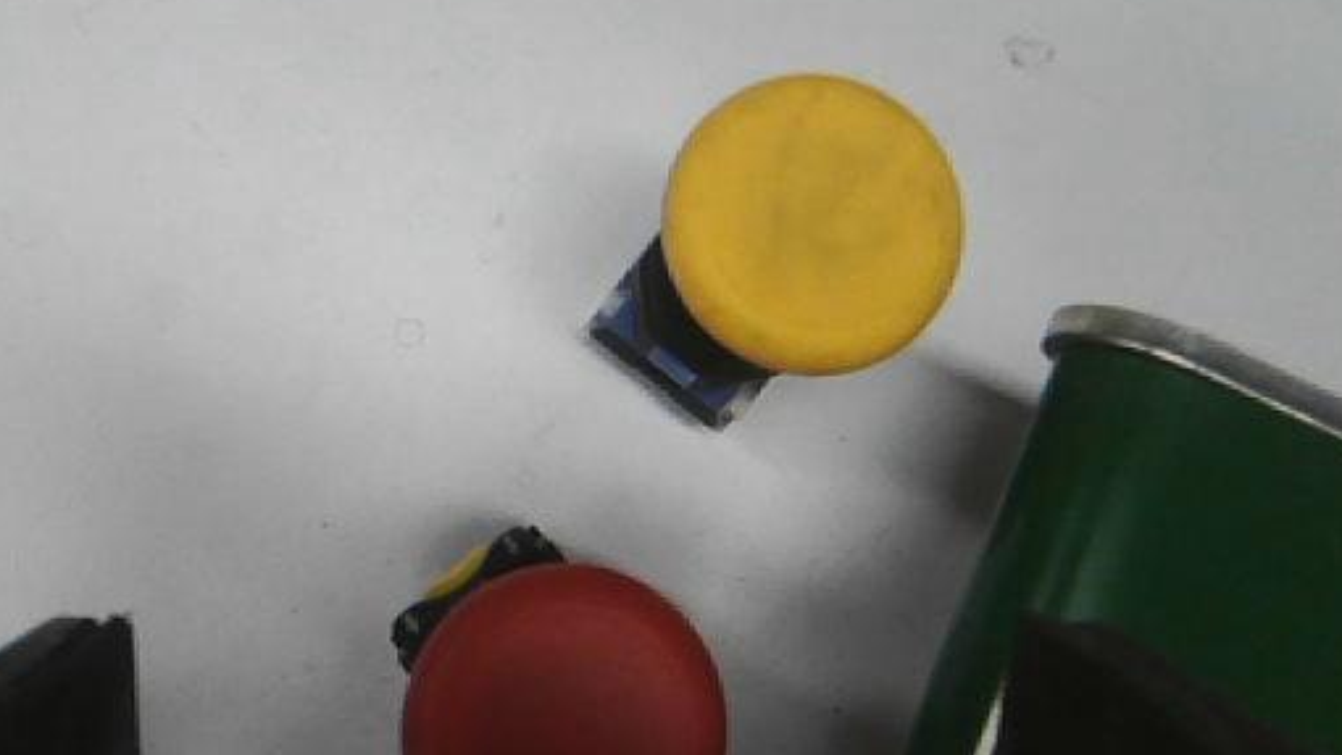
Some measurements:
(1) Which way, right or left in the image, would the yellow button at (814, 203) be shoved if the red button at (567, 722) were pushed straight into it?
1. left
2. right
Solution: 2
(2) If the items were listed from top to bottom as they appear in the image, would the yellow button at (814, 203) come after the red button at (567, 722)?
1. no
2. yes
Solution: 1
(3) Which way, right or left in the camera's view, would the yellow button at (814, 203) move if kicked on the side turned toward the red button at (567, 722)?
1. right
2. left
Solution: 1
